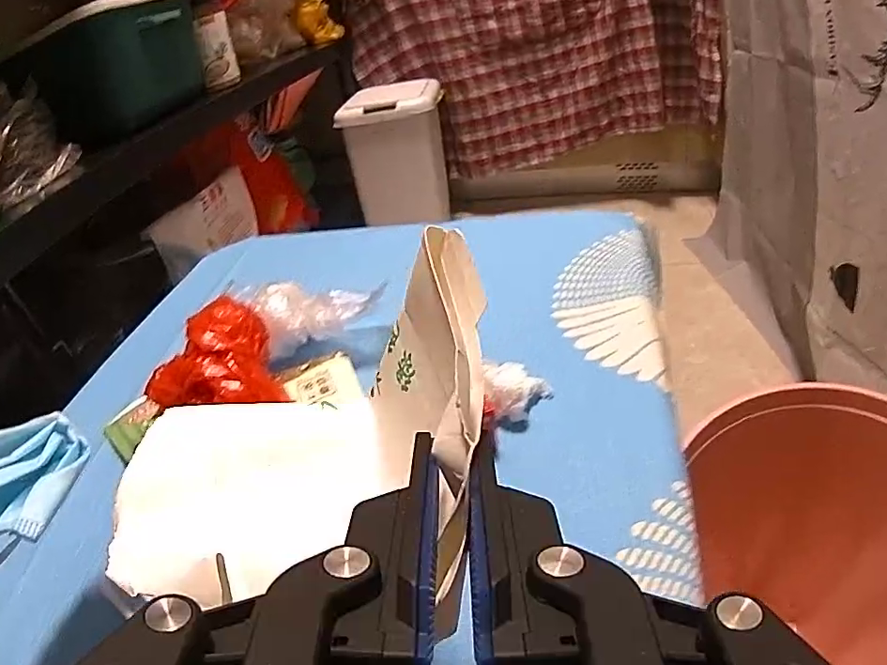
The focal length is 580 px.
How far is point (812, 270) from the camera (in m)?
0.656
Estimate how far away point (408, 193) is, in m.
1.147
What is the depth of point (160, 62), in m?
0.613
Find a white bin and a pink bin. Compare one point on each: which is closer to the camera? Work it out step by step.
White bin: at (390, 126), depth ≈ 105.2 cm
Pink bin: at (844, 507), depth ≈ 36.8 cm
Depths: 36.8 < 105.2
Answer: pink bin
